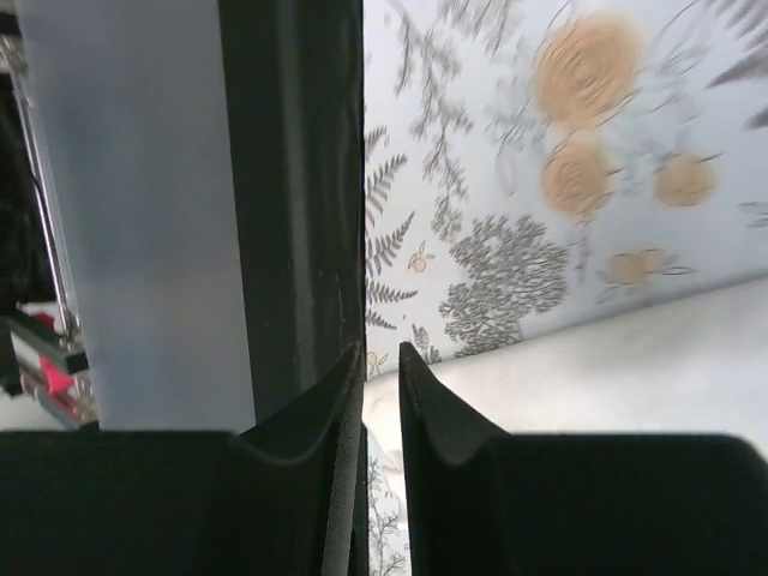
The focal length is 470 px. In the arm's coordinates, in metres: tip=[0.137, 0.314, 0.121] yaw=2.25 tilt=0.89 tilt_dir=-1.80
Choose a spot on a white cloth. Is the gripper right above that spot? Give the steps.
White cloth: pixel (676, 366)
Where the gripper would land: (508, 297)
Gap right in the image ≈ 0.072 m
Gap up in the image ≈ -0.019 m
Image right, in the arm's axes = (cos(yaw), sin(yaw)) = (cos(2.25), sin(2.25)) = (-0.628, 0.778)
Image up, in the arm's axes = (-sin(yaw), cos(yaw)) = (-0.778, -0.628)
Move = gap right * image right + gap up * image up = 0.072 * (-0.628, 0.778) + (-0.019) * (-0.778, -0.628) = (-0.030, 0.068) m
Target = tip + move = (0.137, 0.314) + (-0.030, 0.068) = (0.107, 0.382) m
Length of the move = sqrt((-0.030)^2 + 0.068^2) = 0.074 m
Lined up (within 0.02 m)? 0.074 >= 0.02, so no
